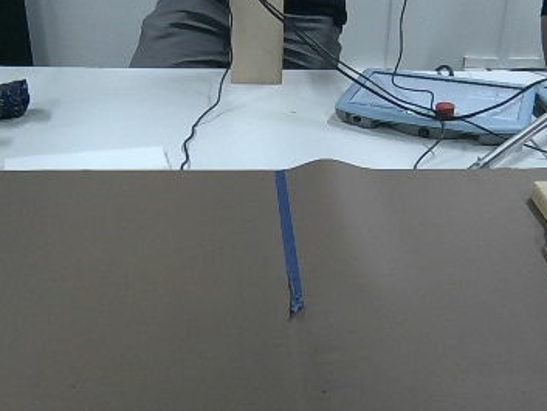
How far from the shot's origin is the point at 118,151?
1.02 meters

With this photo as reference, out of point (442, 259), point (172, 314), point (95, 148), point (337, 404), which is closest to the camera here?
point (337, 404)

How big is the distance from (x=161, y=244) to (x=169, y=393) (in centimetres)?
18.1

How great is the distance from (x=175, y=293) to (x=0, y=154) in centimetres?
58.2

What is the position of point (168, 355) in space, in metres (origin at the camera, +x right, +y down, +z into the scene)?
(-0.069, 0.099, 0.472)

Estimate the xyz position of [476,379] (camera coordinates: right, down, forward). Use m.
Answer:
(0.130, 0.111, 0.454)

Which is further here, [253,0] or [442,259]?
[253,0]

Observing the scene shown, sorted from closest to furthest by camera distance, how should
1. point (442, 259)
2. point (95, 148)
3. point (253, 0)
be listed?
point (442, 259) → point (95, 148) → point (253, 0)

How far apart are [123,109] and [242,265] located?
0.68m

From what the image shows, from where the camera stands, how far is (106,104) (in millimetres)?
1202

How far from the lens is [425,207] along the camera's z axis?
2.175 ft

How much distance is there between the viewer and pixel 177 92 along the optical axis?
49.76 inches

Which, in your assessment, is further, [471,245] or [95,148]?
[95,148]

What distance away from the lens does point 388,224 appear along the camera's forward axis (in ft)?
2.08

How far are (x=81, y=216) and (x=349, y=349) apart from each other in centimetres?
28.7

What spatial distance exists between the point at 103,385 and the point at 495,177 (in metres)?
0.45

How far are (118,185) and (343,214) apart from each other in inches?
8.63

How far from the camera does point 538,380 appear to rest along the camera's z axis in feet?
1.49

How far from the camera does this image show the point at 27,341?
485 mm

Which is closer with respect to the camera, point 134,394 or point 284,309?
point 134,394

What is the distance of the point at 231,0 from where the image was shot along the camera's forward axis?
4.087ft

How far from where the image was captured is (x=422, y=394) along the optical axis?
0.44m

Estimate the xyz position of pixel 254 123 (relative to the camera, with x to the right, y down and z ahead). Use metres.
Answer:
(-0.029, -0.129, 1.140)
